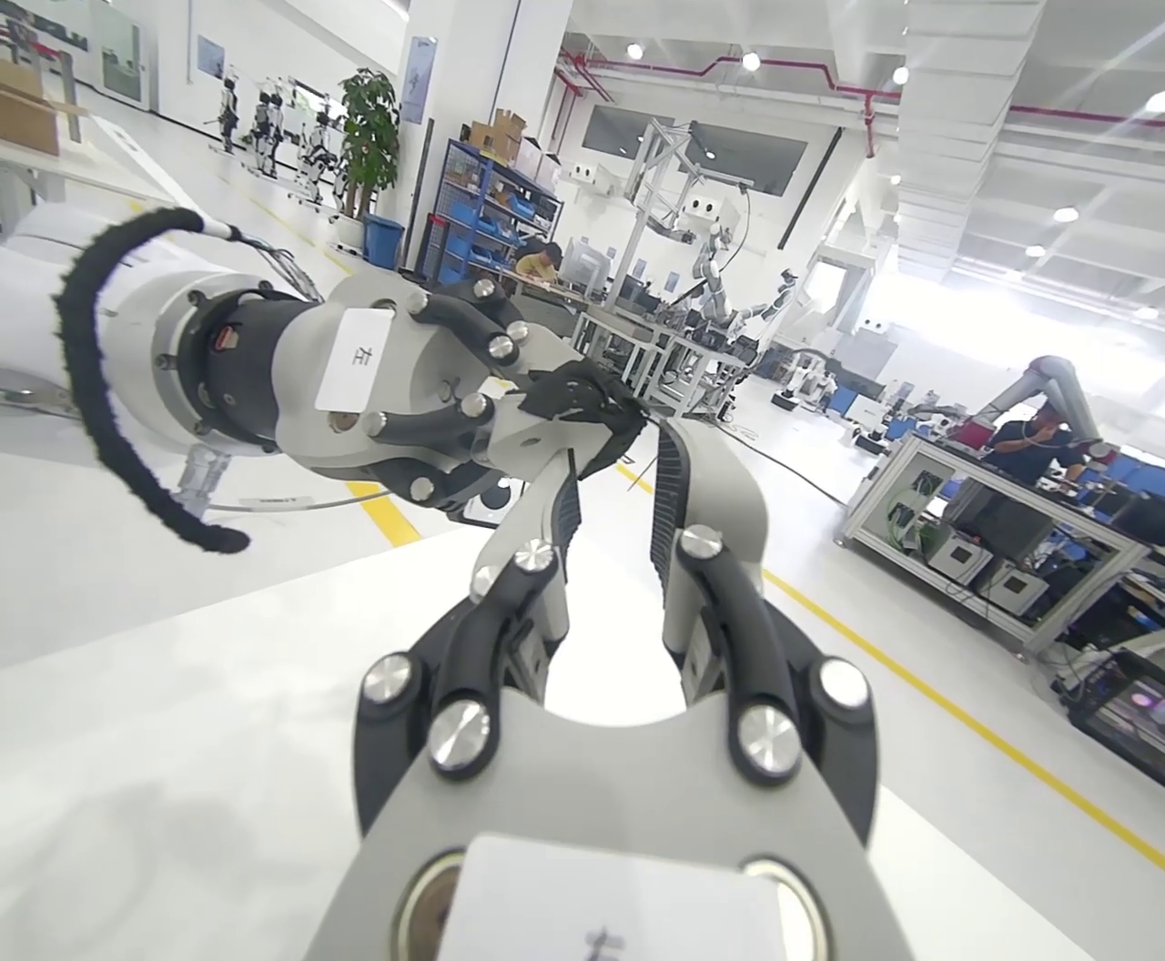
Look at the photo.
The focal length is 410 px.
> How wide must the gripper open to fit around the small white tag at (358, 348)? Tell me briefly.
About 0.02 metres, judging by the image.
> Work out whether the small white tag at (358, 348) or the metal-frame rack at (487, 208) is the more distant one. Answer in a sentence.
The metal-frame rack is the more distant one.
> What's the physical length of the small white tag at (358, 348)? Tell me briefly.
About 0.04 metres, I think.
